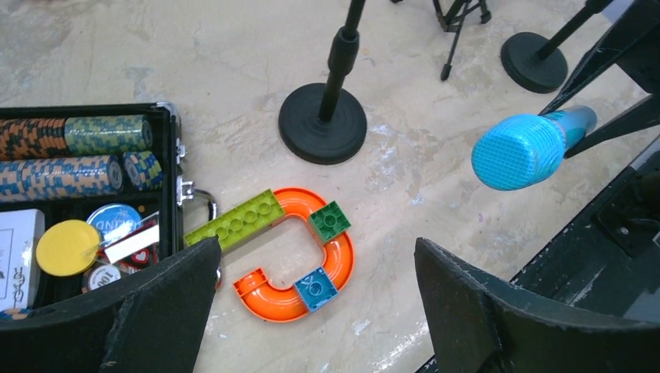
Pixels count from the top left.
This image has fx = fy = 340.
- i need the depth for the orange toy track seen at 338,260
Roughly is fine.
- 35 centimeters
- Find the distance between pixel 451,348 and the camera. Roughly is fine.
- 10 centimeters
- Who's closer to the camera, pixel 333,141 or pixel 616,105?
- pixel 333,141
- I'd like to know the distance between the orange toy track seen at 338,260 and pixel 451,348. Roughly is fine.
- 25 centimeters
- Which is closer to the camera if you compare pixel 201,200 and pixel 588,94?
- pixel 201,200
- Say whether pixel 370,221 is located less than 60 centimeters from the camera that shot this.
- yes
- Checking: how far is pixel 92,47 from my camera right now? Roughly is fine.
- 40 centimeters
- I need the actual distance from pixel 588,94 to pixel 616,105, not the on-screen one. Roughly is fine.
- 5 centimeters
